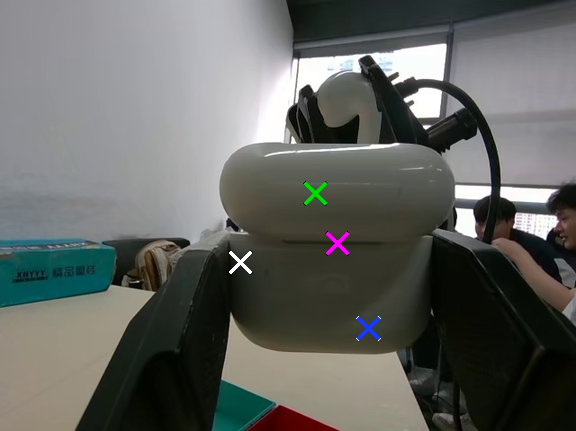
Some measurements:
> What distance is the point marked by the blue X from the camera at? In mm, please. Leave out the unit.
83
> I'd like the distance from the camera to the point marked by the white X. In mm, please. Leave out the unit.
90
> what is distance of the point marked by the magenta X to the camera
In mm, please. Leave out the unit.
86
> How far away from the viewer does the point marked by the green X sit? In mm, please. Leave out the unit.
77
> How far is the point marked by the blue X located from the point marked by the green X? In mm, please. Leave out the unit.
35
